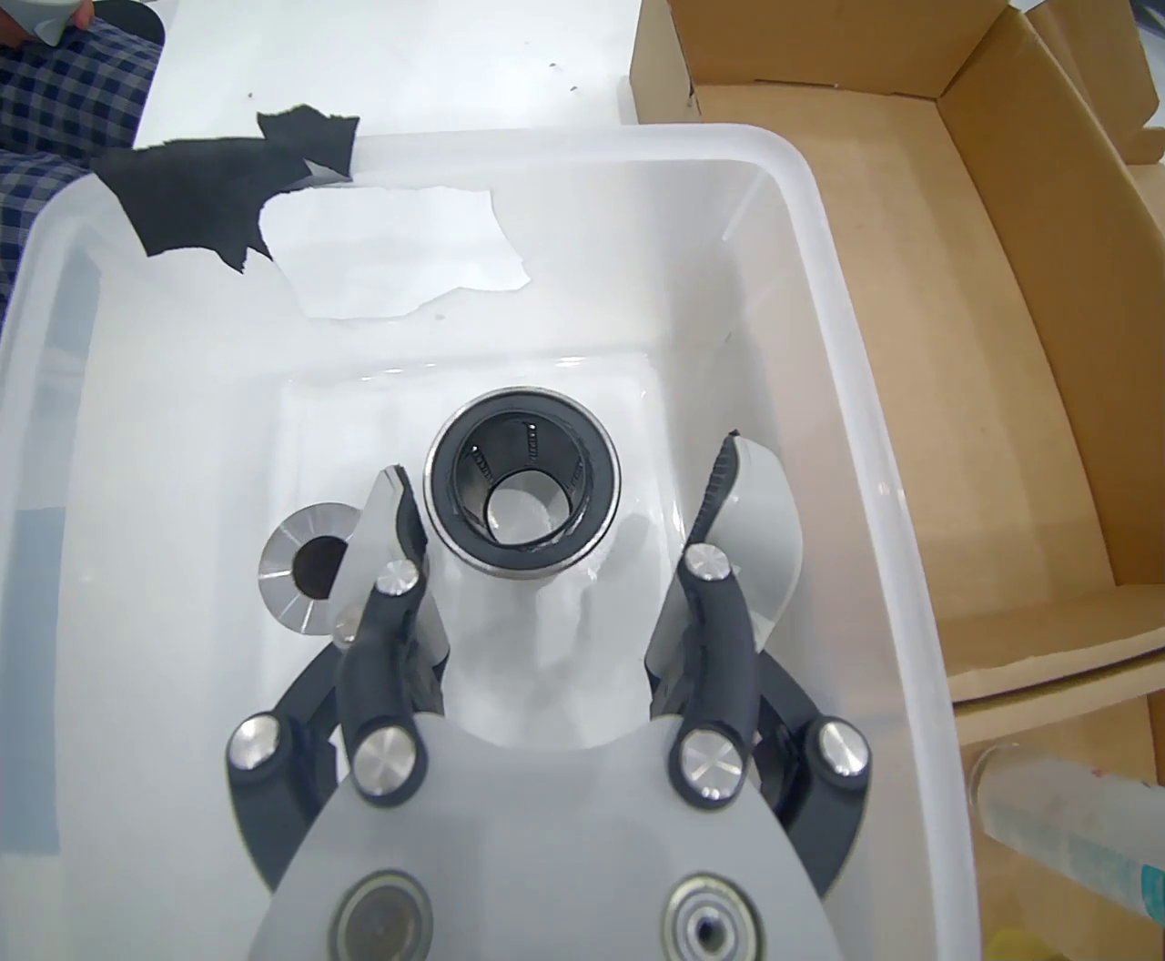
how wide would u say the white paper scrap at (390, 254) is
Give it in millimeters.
72 millimeters
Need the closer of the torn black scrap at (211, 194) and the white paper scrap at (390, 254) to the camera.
The torn black scrap
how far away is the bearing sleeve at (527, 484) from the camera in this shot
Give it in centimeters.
18.3 centimeters
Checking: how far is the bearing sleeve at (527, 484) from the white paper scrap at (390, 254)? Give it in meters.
0.097 meters
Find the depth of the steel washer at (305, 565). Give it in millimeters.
126 millimeters
